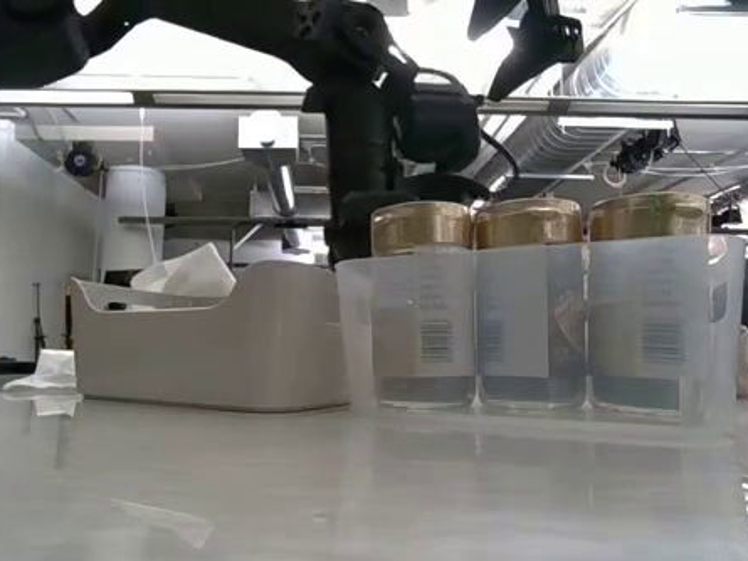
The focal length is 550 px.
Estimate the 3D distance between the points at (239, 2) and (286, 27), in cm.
4.2
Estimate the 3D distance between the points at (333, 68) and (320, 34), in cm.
3.3
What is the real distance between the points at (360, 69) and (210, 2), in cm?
13.2
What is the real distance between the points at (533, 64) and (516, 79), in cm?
1.8
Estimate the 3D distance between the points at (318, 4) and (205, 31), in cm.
10.0
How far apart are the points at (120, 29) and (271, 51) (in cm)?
13.0
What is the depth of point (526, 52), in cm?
46.1
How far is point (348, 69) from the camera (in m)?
0.47
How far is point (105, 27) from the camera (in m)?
0.47
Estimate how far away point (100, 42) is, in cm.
47.6
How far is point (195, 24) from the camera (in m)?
0.46
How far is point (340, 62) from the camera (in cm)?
46.2
